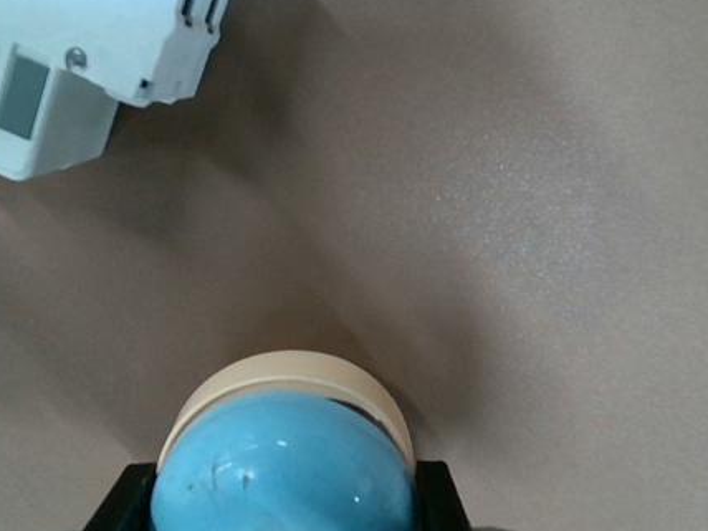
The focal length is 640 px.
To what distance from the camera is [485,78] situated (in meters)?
0.14

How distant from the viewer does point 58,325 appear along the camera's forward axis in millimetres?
163

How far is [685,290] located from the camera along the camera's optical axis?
0.16 meters

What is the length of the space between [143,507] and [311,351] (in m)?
0.05

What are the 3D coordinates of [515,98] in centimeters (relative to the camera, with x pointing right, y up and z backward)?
(3.6, 3.8, -14.5)

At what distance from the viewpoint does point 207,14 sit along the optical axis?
129 mm

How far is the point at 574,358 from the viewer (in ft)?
0.53

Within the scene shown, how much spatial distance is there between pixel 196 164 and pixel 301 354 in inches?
2.04

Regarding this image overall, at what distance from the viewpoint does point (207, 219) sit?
154 millimetres

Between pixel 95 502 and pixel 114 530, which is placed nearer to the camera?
pixel 114 530

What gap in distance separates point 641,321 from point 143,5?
0.13 meters

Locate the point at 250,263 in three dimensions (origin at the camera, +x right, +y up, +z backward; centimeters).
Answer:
(-2.6, 0.0, -15.7)

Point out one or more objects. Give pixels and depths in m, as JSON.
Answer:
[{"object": "blue bell", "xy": [287, 510], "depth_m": 0.121}]

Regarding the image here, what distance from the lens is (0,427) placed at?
6.76 inches

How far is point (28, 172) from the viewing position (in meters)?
0.12

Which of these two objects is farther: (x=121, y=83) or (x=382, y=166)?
(x=382, y=166)

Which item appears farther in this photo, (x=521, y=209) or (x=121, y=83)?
(x=521, y=209)

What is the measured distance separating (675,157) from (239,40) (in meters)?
0.10
